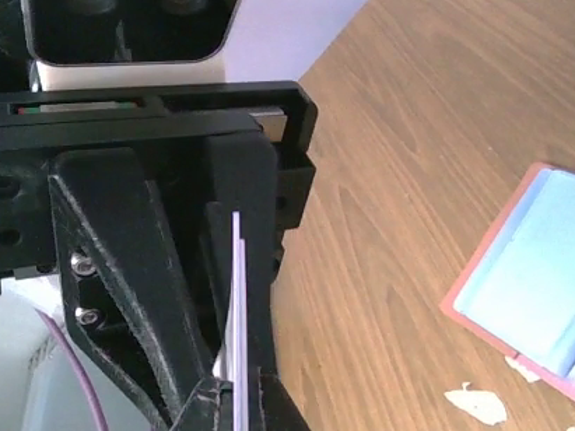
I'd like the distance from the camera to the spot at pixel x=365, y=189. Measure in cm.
45.6
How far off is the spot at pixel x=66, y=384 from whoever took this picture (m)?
0.813
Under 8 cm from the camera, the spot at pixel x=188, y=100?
no
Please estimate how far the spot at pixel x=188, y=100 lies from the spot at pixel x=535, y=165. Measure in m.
0.261
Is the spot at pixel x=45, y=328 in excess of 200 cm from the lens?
no
